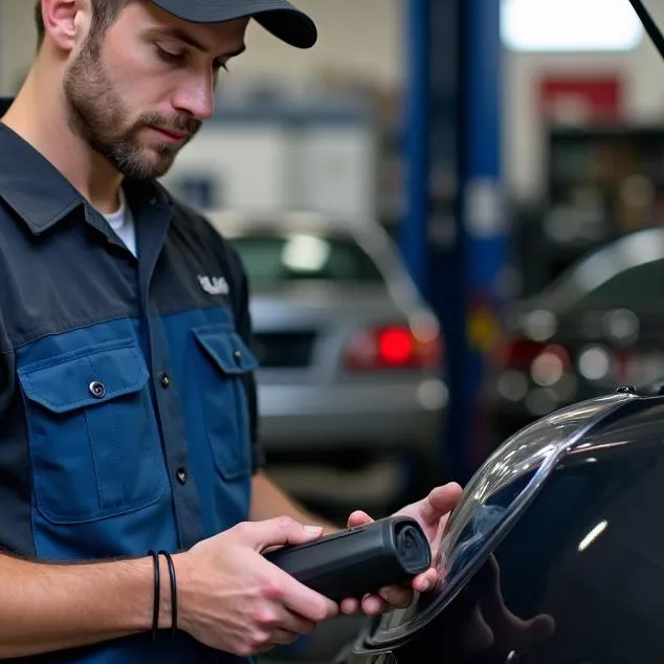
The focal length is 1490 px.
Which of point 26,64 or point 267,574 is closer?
point 267,574

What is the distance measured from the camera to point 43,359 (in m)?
1.62

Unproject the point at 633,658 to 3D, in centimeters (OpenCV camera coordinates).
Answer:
(29, 31, 146)

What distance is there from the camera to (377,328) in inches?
249

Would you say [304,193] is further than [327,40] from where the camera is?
No

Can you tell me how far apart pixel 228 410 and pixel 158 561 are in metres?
0.37

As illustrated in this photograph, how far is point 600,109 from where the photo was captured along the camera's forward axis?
682 inches

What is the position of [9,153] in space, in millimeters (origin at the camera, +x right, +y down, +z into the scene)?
(-378, -209, 1726)

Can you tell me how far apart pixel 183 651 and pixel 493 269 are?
253 inches

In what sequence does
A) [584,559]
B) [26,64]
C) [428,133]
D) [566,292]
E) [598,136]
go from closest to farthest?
[584,559] → [566,292] → [428,133] → [598,136] → [26,64]

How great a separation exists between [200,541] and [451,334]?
21.4 feet

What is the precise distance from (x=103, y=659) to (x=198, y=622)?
162 millimetres

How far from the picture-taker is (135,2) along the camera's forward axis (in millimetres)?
1654

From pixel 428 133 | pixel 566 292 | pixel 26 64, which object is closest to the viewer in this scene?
pixel 566 292

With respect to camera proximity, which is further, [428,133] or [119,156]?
[428,133]

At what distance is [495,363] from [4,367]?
4.37 meters

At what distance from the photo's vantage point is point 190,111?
1.69 m

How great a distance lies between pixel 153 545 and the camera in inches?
67.0

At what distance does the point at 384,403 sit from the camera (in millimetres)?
6293

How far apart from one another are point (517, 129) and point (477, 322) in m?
10.2

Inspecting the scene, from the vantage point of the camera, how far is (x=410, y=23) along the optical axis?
7831 millimetres

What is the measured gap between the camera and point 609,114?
55.4 feet

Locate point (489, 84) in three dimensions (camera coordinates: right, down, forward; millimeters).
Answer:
(831, -1307, 7860)
